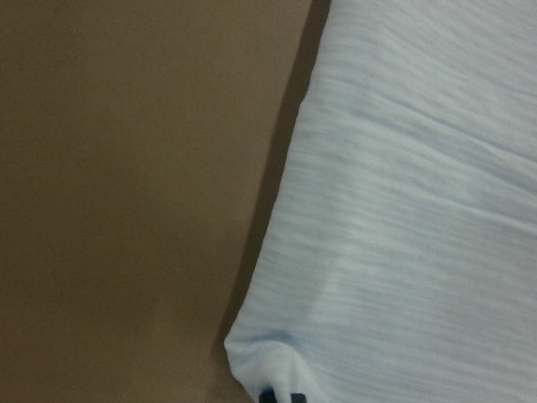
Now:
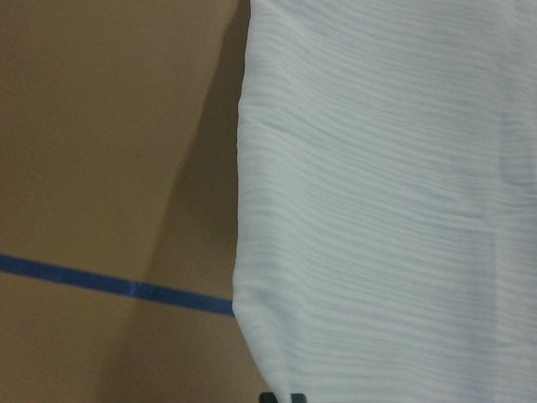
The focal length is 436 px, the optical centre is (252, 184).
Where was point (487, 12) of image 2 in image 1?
out of view
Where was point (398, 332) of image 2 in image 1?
out of view
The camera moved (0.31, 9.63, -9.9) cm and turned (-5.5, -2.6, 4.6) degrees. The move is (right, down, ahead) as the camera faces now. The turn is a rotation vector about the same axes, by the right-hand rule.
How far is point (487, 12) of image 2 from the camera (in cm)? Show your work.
Same point in image 1: out of view, so can't triangulate
Estimated depth ~ 28.7 cm
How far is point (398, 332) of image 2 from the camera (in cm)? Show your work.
Same point in image 1: out of view, so can't triangulate
Estimated depth ~ 25.6 cm
